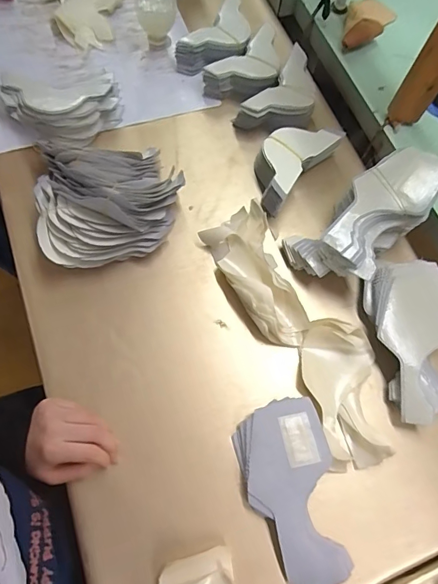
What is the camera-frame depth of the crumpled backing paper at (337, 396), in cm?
50.2
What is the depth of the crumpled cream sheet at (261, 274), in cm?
54.3
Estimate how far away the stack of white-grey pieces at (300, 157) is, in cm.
60.6
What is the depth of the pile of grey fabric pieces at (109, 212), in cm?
55.8
